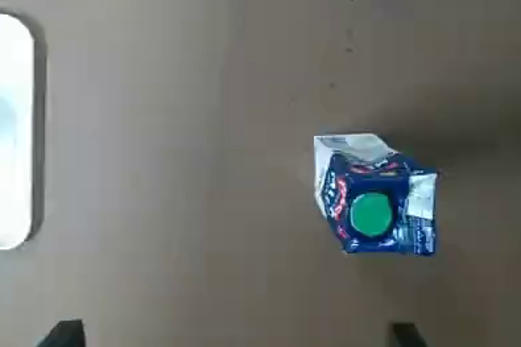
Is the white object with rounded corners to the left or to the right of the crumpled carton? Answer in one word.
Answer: Left
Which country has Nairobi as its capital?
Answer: Nairobi is the capital of Kenya.
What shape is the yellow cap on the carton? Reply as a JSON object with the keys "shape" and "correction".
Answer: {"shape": "round", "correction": "The cap on the carton is green, not yellow."}
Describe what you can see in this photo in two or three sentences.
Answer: A crumpled, mostly dark blue carton with a round green cap lies on a plain brownish-grey surface. Part of a white object with rounded corners shows at the left edge. Two dark gripper tips poke in at the bottom of the view.
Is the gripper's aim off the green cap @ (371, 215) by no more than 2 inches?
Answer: no
